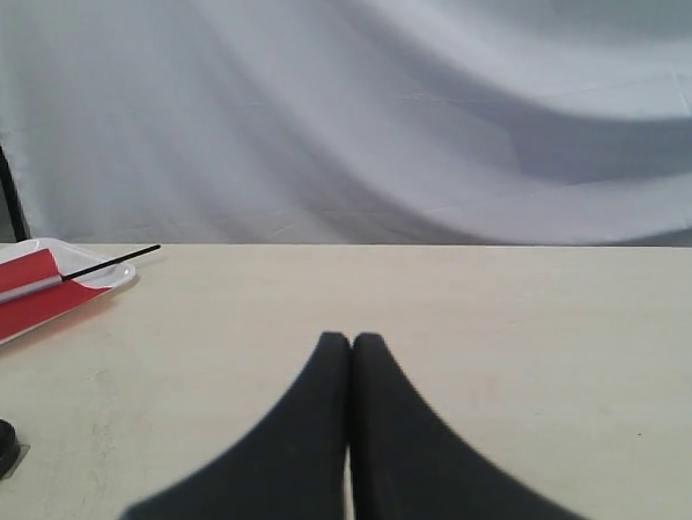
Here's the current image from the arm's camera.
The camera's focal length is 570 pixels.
the spot at <35, 429> distance from lens - 1.4 feet
the spot at <583, 218> distance from lens - 4.1 feet
the spot at <417, 38> distance from lens - 3.6 feet
the spot at <330, 136> distance from lens - 4.0 feet
the spot at <618, 22> distance from lens - 3.6 feet
the spot at <255, 189> distance from lens - 4.3 feet
the spot at <270, 187> observed depth - 4.2 feet
